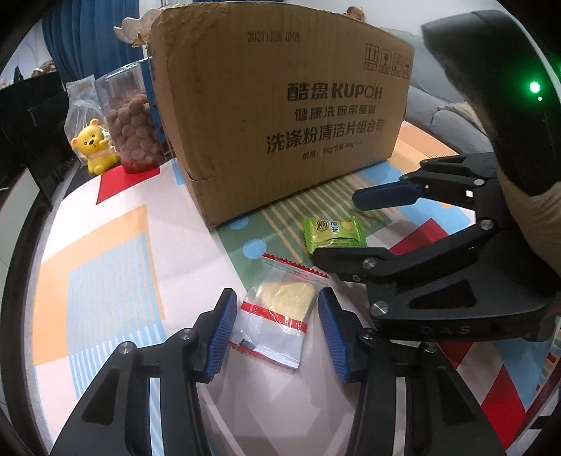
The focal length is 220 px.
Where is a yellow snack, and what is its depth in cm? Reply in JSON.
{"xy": [289, 300], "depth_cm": 11.5}
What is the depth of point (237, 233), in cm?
16.2
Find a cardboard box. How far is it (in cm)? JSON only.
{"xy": [277, 100], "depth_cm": 11.1}
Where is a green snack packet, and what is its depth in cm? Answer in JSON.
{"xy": [320, 233], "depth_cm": 14.5}
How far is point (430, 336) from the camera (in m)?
0.06
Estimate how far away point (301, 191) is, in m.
0.19
